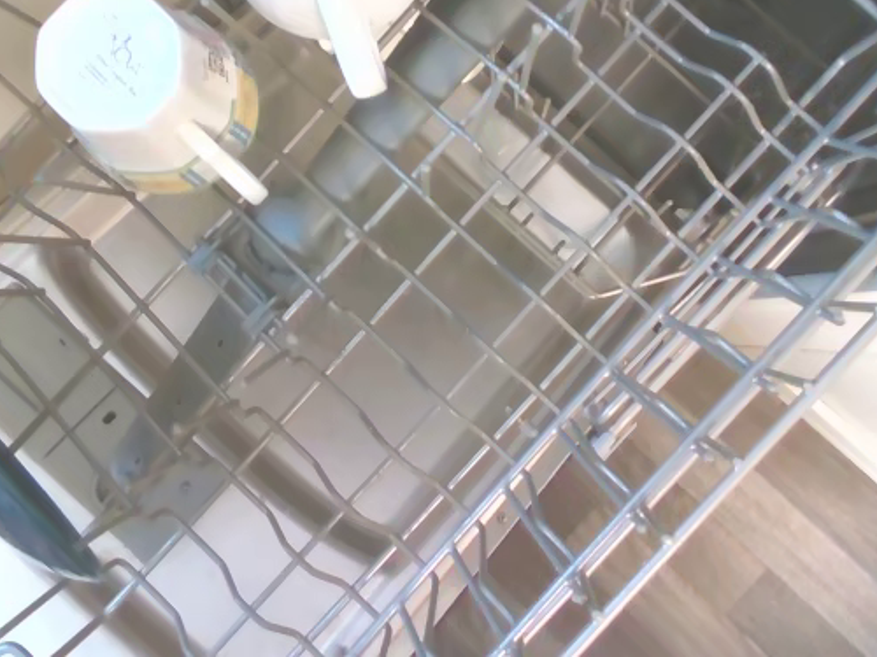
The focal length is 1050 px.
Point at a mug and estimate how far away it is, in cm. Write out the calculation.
Location: (158, 97)
Edges: (63, 3), (262, 201)
Size in pixels = √((262 - 63)² + (201 - 3)²) = 281 px
True size ≈ 11.3 cm
Depth = focal length × true size / size in pixels = 1050 × 11.3 / 281 = 42.2 cm
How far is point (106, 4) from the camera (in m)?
0.410
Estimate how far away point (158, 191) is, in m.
0.472
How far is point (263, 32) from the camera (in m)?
0.506
